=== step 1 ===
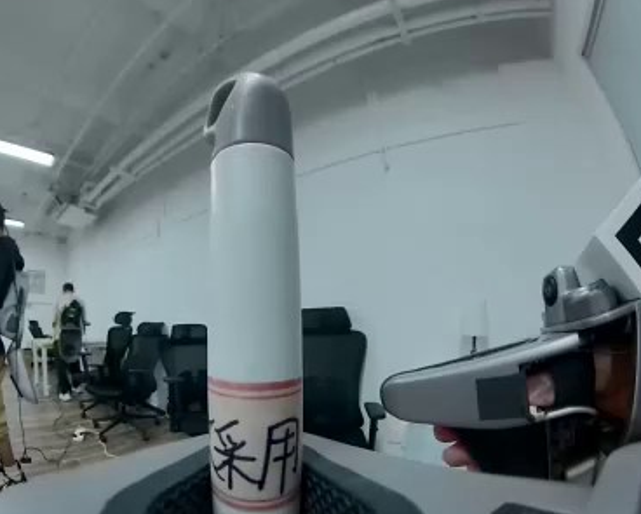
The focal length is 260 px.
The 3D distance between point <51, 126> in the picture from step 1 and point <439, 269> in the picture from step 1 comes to 4.1 m.
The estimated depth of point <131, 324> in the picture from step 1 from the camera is 2.5 m.
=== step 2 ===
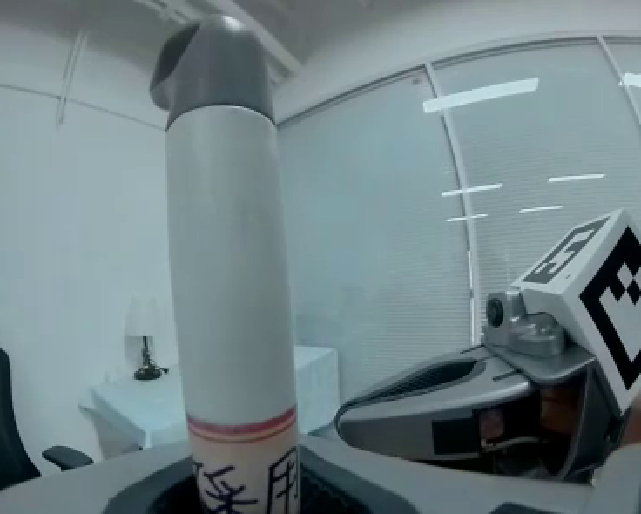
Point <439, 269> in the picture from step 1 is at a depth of 1.5 m.
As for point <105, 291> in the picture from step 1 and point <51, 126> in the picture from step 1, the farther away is point <105, 291> in the picture from step 1.
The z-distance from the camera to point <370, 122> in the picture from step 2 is 1.7 m.
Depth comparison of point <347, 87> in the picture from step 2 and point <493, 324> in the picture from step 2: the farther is point <347, 87> in the picture from step 2.
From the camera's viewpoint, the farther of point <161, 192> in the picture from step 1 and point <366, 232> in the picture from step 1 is point <161, 192> in the picture from step 1.
